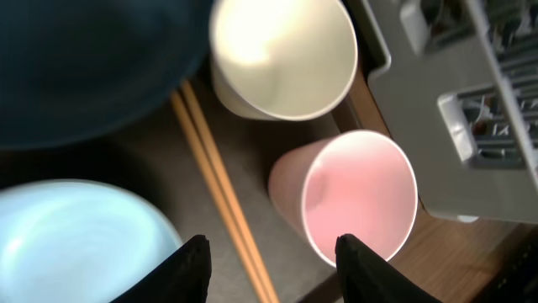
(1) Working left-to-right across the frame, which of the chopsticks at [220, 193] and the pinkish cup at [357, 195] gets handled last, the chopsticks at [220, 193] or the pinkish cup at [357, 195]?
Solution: the pinkish cup
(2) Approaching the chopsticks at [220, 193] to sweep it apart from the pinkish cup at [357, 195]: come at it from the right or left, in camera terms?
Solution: right
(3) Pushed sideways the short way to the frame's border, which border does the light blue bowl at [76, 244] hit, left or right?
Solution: left
